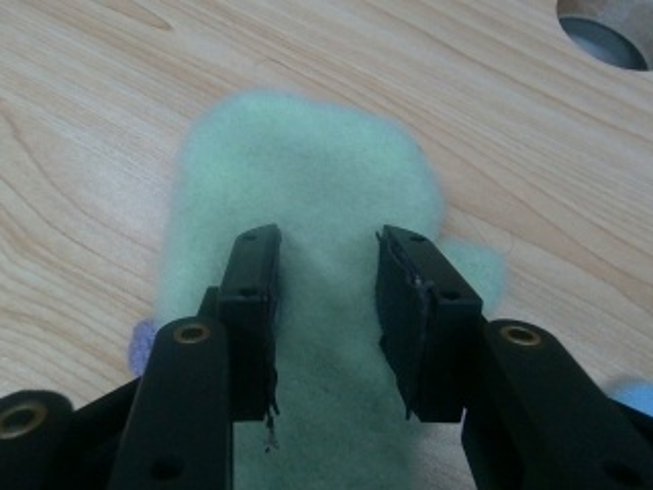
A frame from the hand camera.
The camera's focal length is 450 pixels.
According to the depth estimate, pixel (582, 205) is 14.6 centimetres from the camera.
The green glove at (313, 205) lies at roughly 10.0 centimetres from the camera.
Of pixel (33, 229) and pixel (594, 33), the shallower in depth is pixel (33, 229).
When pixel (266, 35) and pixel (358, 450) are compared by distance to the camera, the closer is pixel (358, 450).
